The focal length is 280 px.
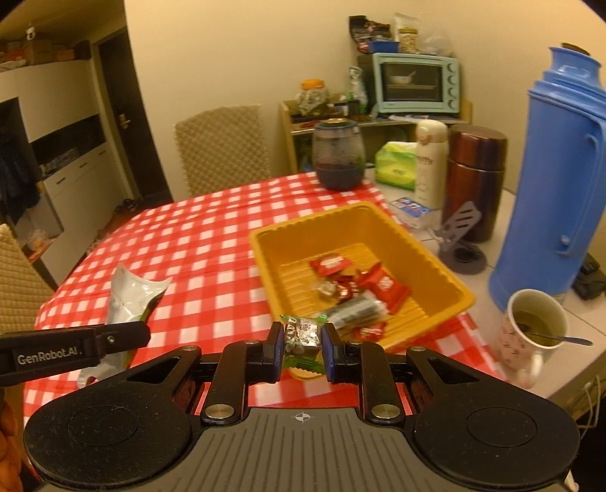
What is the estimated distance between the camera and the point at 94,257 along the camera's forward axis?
597 millimetres

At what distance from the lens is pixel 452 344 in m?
0.30

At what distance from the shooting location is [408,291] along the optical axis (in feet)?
1.21

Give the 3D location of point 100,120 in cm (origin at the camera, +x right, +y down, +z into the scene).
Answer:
(-226.1, -158.3, 227.9)

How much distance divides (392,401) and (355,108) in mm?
1345

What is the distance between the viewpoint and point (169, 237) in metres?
0.61

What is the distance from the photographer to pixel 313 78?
1.25 metres

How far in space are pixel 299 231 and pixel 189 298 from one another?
8.25 inches

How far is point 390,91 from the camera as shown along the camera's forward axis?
1.07m

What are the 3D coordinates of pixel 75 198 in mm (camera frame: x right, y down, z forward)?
(-2059, -571, 1916)

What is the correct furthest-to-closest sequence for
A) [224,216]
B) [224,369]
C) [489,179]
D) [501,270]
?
[224,216]
[489,179]
[501,270]
[224,369]

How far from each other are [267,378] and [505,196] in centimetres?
74.1

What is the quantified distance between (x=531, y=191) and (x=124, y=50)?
3.58 metres

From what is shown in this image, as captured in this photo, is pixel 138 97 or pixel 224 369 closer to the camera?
pixel 224 369

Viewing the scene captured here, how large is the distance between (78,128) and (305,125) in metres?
2.59

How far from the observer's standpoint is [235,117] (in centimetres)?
115.8

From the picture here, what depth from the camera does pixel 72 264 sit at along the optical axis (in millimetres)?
1850

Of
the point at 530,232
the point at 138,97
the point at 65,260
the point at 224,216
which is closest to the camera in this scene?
the point at 530,232

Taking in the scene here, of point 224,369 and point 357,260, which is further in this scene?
point 357,260

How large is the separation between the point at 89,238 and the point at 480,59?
123.82 inches

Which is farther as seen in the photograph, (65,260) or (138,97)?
(138,97)

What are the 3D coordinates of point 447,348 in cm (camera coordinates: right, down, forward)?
(17.5, 10.4, 29.6)

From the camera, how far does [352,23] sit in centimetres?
107.2
